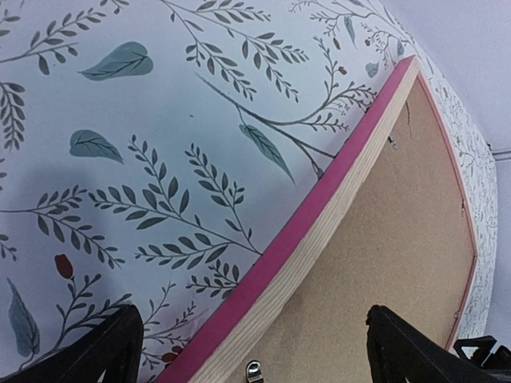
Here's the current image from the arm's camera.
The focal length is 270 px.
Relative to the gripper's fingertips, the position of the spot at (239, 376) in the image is lower.
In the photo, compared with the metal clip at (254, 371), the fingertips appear higher.
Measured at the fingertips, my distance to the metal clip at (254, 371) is 3.9 cm.
